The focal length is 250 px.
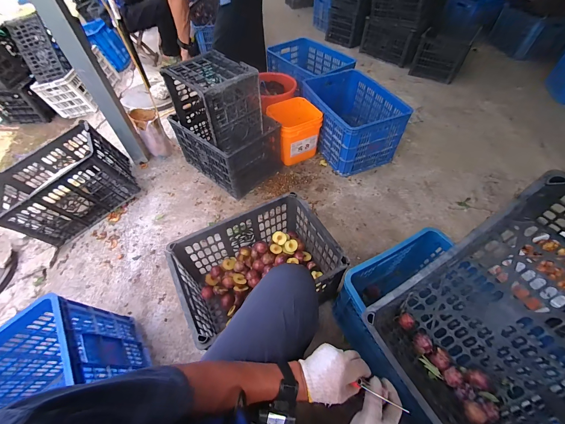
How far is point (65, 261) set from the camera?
45.51 inches

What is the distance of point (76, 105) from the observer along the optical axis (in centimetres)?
188.9

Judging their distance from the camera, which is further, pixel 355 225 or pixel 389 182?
pixel 389 182

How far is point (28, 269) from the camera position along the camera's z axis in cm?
118.0

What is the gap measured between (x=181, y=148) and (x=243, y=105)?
1.385ft

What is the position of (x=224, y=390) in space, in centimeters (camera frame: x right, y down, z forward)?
(-9.7, 29.8, 41.4)

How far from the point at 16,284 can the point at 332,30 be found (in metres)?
2.950

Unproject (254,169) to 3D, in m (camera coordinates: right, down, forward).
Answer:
(-0.168, -0.254, 1.486)

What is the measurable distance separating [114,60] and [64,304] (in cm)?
224.2

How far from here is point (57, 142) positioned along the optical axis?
1224 millimetres

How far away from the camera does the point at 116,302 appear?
37.62 inches

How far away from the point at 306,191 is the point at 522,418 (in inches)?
40.54

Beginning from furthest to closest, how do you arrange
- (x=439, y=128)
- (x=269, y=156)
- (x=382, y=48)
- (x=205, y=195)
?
(x=382, y=48) > (x=439, y=128) > (x=269, y=156) > (x=205, y=195)

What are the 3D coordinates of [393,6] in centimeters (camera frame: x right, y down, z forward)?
(93.3, -172.1, 208.0)

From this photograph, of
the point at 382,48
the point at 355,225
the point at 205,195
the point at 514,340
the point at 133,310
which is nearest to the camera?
the point at 514,340

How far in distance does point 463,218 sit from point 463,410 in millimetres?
827

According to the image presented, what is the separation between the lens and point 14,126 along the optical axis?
185.4 centimetres

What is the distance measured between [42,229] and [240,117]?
1094mm

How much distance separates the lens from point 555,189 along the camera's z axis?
1.601ft

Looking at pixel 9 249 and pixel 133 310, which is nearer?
pixel 133 310

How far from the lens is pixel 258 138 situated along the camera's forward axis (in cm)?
142.6

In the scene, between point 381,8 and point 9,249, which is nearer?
point 9,249

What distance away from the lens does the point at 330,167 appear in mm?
1425
